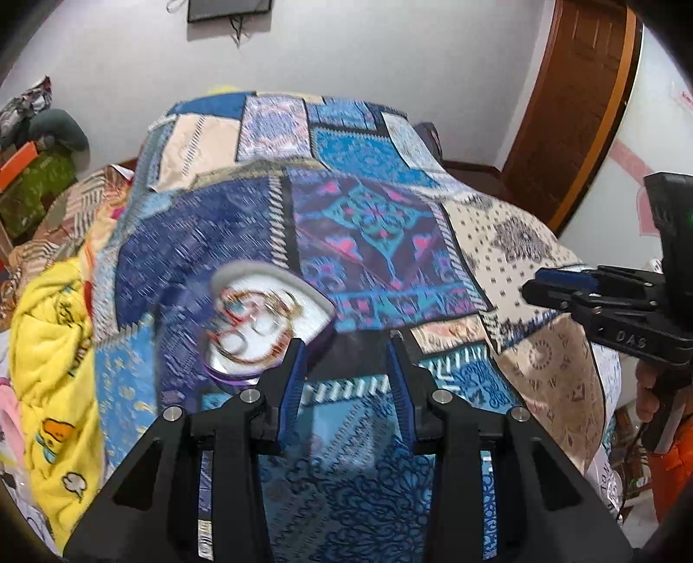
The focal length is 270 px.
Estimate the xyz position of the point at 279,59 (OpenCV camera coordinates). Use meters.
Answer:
(-0.343, -1.104, 0.968)

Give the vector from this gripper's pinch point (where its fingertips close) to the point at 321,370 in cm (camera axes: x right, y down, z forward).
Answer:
(-1.9, 3.2, 5.6)

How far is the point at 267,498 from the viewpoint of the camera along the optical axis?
116 mm

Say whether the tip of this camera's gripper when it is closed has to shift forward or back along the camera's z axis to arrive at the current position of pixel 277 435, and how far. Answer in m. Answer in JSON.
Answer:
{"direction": "back", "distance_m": 0.065}

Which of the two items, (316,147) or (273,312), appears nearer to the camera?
(273,312)

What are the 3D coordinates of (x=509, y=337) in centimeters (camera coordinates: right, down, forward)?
(16.4, 5.9, 23.1)

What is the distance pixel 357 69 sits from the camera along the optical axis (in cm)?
112.4

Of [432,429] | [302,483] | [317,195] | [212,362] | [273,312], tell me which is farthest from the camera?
[317,195]

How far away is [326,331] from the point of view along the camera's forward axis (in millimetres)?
181

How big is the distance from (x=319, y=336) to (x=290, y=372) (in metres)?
0.084

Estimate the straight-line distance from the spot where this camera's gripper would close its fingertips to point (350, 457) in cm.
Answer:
8.1

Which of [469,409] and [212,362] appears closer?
[469,409]

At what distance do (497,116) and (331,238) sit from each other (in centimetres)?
212.6

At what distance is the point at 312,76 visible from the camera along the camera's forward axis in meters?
1.097

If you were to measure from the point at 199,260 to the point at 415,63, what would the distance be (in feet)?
5.368

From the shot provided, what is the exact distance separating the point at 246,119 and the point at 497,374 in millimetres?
720

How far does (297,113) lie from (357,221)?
1.689 ft

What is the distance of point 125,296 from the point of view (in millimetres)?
199

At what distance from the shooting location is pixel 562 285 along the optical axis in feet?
0.472

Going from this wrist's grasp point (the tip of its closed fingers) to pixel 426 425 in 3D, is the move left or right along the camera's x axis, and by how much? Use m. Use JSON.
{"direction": "right", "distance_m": 0.024}

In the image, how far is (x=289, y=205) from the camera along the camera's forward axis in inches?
11.23

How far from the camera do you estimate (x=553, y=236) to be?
35.1 cm

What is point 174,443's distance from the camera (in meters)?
0.051

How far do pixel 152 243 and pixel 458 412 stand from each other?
0.971 ft

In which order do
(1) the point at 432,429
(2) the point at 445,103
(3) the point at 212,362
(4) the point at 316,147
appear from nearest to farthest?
1. (1) the point at 432,429
2. (3) the point at 212,362
3. (4) the point at 316,147
4. (2) the point at 445,103

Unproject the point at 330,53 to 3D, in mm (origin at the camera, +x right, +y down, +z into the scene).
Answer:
(-91, -1168, 1013)
